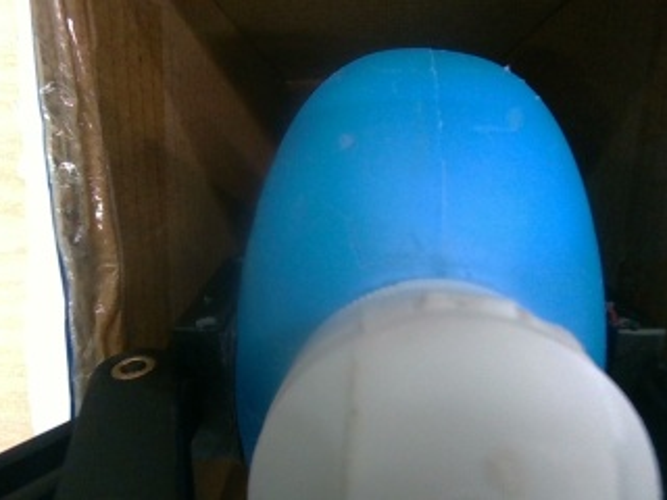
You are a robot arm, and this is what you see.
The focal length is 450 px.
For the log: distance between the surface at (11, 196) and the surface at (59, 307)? 6.5 centimetres
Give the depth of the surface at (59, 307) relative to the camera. 25.5 centimetres
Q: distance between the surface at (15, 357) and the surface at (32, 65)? 16.2 centimetres
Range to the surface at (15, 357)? 26.4 centimetres
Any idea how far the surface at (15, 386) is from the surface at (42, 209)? 10.7 centimetres
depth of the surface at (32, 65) 23.7 centimetres
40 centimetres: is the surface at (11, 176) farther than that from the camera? no
